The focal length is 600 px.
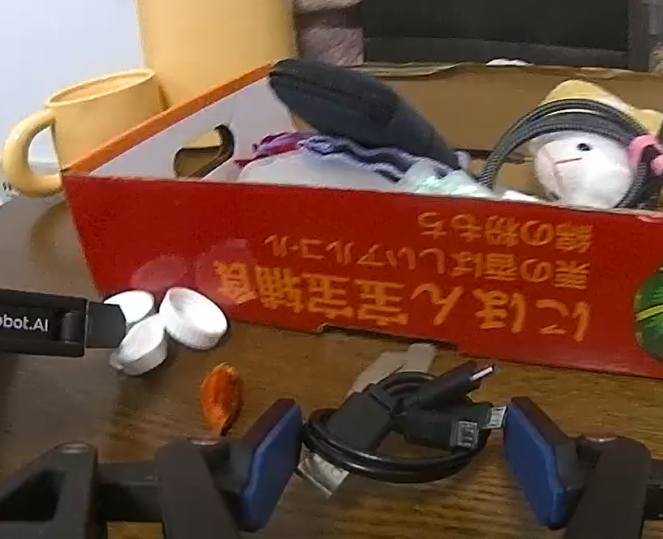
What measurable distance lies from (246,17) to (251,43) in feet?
0.074

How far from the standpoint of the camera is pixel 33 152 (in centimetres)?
110.8

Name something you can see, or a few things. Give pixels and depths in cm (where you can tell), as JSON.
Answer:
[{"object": "red box", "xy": [449, 282], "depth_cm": 21.3}, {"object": "coiled black cable", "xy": [400, 428]}]

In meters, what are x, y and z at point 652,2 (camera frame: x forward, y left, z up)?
(0.413, -0.259, 0.222)

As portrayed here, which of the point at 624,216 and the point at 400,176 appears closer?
the point at 624,216

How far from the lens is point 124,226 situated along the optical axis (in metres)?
0.267

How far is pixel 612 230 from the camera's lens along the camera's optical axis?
0.178m

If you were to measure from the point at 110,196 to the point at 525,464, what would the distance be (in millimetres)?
217

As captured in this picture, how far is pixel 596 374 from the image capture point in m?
0.211

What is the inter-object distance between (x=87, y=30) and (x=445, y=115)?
0.732 m

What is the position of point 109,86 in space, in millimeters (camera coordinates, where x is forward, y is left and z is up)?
(485, 196, 156)

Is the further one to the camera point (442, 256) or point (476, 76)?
point (476, 76)

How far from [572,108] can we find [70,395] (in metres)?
0.268

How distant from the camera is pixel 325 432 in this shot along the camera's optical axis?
140 mm

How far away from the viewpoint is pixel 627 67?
0.454 meters

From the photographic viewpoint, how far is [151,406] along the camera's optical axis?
0.751 feet

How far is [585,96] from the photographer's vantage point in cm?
30.1

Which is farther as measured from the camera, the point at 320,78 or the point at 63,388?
the point at 320,78
